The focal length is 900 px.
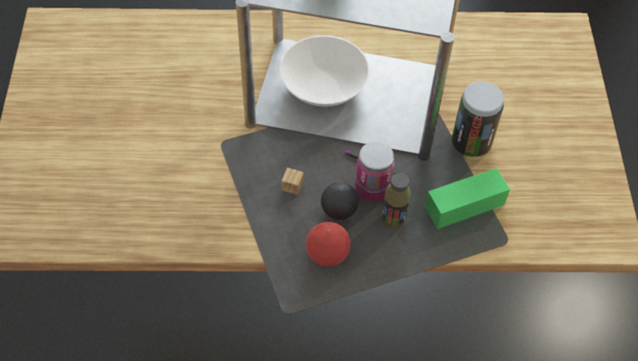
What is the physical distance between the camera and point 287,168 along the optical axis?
1623mm

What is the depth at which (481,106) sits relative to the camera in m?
1.577

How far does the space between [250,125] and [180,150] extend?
141mm

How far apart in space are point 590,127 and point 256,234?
0.677 meters

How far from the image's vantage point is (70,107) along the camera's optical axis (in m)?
1.732

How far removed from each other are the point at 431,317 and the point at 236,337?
0.537m

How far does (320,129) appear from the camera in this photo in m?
1.705

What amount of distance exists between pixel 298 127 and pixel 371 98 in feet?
0.519

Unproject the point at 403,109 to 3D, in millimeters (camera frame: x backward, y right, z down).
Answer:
(-1737, 163, -137)

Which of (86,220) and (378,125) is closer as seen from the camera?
(86,220)

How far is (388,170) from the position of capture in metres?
1.553

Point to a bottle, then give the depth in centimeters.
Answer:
(396, 201), 151.8 centimeters

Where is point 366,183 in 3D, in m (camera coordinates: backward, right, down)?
(-1.576, 0.082, 0.006)

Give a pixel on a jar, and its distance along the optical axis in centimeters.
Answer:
(374, 171), 154.1 centimeters

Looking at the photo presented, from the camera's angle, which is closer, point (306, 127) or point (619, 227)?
point (619, 227)

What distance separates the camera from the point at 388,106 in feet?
5.709

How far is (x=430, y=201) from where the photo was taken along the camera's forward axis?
62.24 inches

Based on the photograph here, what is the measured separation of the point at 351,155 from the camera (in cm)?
167.3

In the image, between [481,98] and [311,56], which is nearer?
[481,98]
